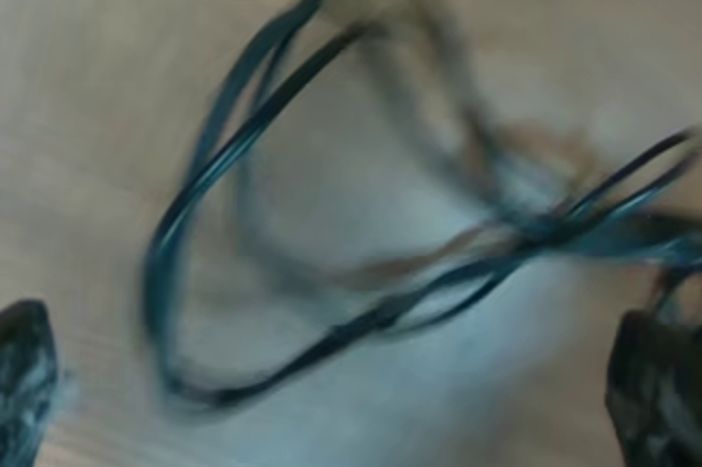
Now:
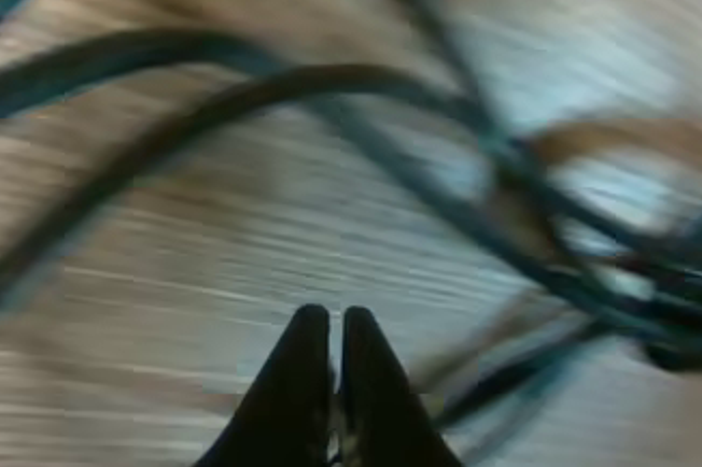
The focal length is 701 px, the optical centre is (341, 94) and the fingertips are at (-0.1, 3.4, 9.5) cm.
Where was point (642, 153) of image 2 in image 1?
[552, 157]
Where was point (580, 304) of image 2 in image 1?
[510, 219]
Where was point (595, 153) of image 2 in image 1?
[525, 149]
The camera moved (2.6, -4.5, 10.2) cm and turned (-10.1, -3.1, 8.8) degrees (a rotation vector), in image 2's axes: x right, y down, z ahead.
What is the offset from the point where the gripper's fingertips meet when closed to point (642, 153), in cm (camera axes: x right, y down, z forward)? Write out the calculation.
Same point in image 1: (552, 157)
Lens distortion: small
With the camera's turn undone = (552, 157) rotated by (10.1, 3.1, -8.8) degrees = (593, -3)
Parallax in y = -3 - 153 = -156 px
Pixels from centre = -3 - 94 = -97 px
Depth = (focal length × move down - pixels from centre × move ahead) / parallax = (701 × (-4.5) - (-97) × 10.2) / (-156) = (-3154.5 - (-989.4)) / (-156) = -2165.1 / (-156) = 13.9 cm
Right of the camera = (x - centre x) × depth / focal length = (642 - 341) × 13.9 / 701 = 6.0 cm
Down from the camera = (y - centre y) × depth / focal length = (153 - 94) × 13.9 / 701 = 1.2 cm
Offset = (right, down, depth) - fingertips = (6.0, 1.2, 13.9) - (-0.1, 3.4, 9.5) = (6.1, -2.2, 4.4) cm
Between the fingers? no
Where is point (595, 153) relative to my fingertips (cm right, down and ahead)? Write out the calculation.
Same point in image 1: (525, 149)
Lens distortion: small
With the camera's turn undone = (525, 149) rotated by (10.1, 3.1, -8.8) degrees = (564, -7)
Parallax in y = -7 - 153 = -160 px
Pixels from centre = -7 - 94 = -101 px
Depth = (focal length × move down - pixels from centre × move ahead) / parallax = (701 × (-4.5) - (-101) × 10.2) / (-160) = (-3154.5 - (-1030.2)) / (-160) = -2124.3 / (-160) = 13.3 cm
Right of the camera = (x - centre x) × depth / focal length = (595 - 341) × 13.3 / 701 = 4.8 cm
Down from the camera = (y - centre y) × depth / focal length = (153 - 94) × 13.3 / 701 = 1.1 cm
Offset = (right, down, depth) - fingertips = (4.8, 1.1, 13.3) - (-0.1, 3.4, 9.5) = (4.9, -2.3, 3.8) cm
Between the fingers? no
